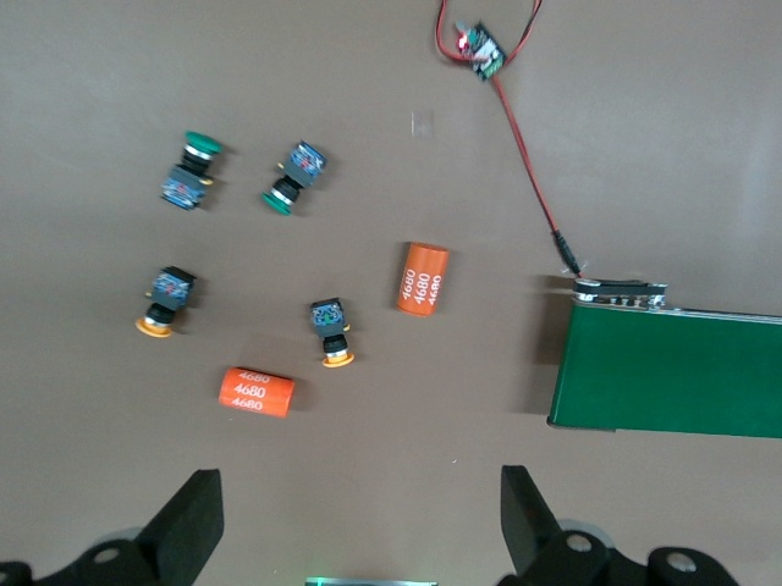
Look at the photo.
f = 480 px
I can touch the orange cylinder at [428, 259] with my fingertips by moving 2 inches to the right, 3 inches up and 15 inches forward.
